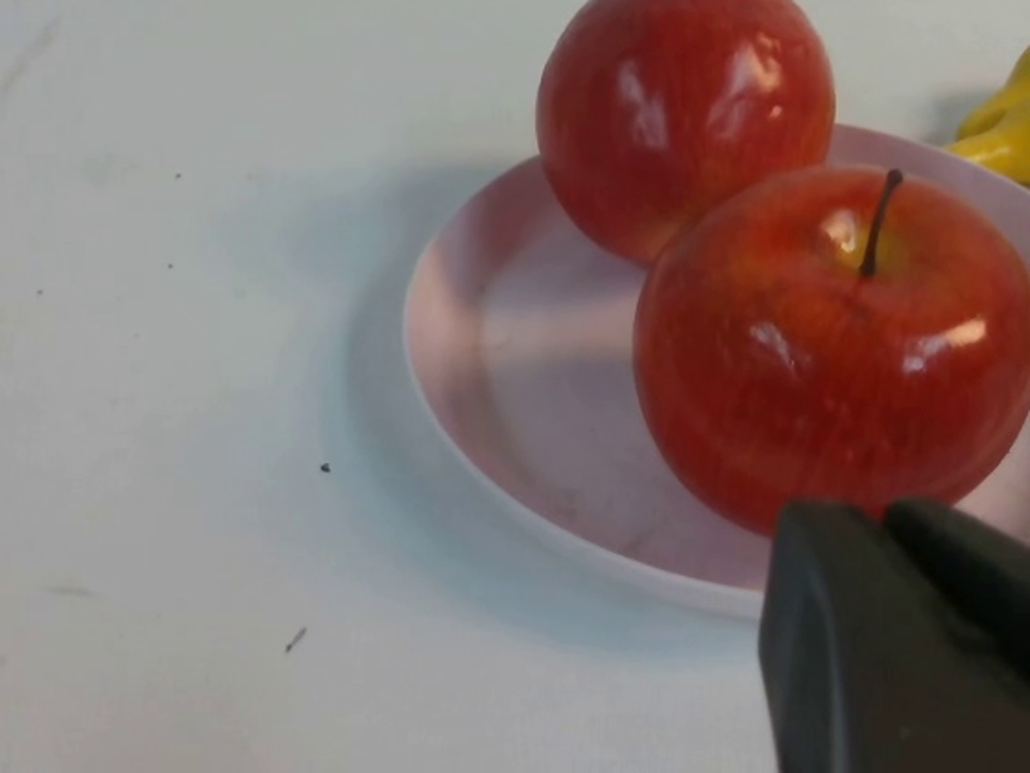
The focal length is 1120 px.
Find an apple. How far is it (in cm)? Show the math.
Position in the image: (687, 85)
Endpoints: (544, 173), (807, 19)
Size in pixels = √((807 − 544)² + (173 − 19)²) = 305 px
True size ≈ 7.5 cm
Distance from the camera = focal length × true size ÷ size in pixels = 1120 × 7.5 ÷ 305 = 27.5 cm
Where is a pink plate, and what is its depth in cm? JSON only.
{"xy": [519, 307], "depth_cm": 32.7}
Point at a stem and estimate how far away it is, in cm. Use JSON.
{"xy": [868, 266], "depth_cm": 21.6}
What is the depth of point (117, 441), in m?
0.30
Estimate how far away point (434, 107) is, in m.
0.42
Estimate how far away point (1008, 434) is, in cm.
21.6
